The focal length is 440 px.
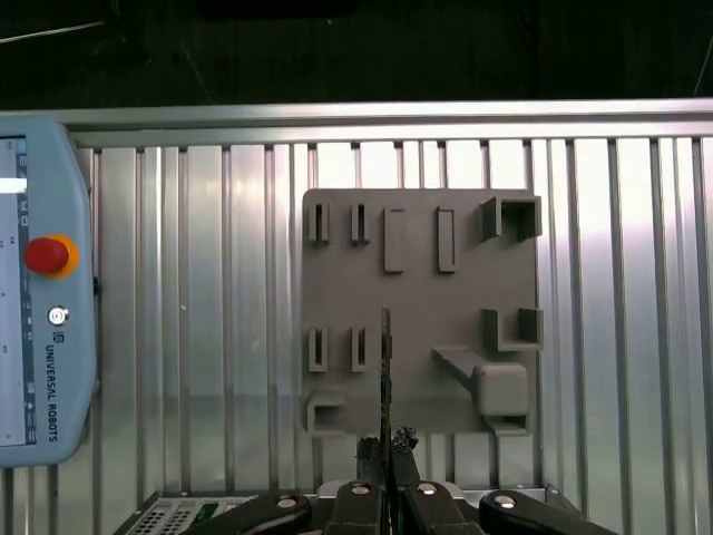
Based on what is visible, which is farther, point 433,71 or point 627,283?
point 433,71

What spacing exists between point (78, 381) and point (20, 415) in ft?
0.194

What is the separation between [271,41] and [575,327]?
3.672 ft

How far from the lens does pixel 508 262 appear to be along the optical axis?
1.294 feet

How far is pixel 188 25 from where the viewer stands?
118.5cm

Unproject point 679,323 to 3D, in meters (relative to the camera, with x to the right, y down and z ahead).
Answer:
(0.296, 0.046, 0.399)

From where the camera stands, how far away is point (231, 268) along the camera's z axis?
397mm

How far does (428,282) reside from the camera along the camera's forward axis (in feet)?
1.289

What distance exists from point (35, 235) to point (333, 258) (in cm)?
25.0

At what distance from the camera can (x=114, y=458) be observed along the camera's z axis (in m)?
0.392

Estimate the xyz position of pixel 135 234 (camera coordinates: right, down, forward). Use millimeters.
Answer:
(-199, -35, 398)

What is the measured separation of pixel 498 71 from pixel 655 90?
1.481 feet

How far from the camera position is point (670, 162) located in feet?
1.327

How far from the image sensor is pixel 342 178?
40.2cm

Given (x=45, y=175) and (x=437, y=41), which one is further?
(x=437, y=41)

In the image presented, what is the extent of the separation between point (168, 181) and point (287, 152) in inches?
4.38

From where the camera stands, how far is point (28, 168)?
0.365 m

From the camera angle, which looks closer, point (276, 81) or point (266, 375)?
point (266, 375)

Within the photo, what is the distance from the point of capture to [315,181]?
40.3cm

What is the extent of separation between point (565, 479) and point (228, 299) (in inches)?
13.51

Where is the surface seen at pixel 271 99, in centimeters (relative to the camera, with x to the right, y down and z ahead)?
(-22.4, -46.5, 117.8)
